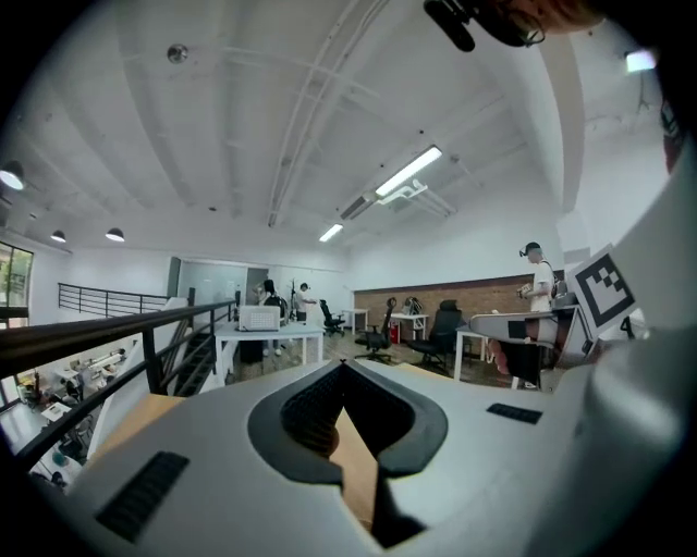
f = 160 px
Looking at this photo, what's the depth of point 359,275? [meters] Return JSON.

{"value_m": 5.269}

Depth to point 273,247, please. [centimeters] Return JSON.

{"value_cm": 472.7}

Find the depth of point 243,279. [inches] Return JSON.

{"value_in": 202.2}

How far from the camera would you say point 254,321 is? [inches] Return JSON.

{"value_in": 61.3}

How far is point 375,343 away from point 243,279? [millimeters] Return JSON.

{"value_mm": 4911}

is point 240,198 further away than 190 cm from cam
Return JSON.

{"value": true}

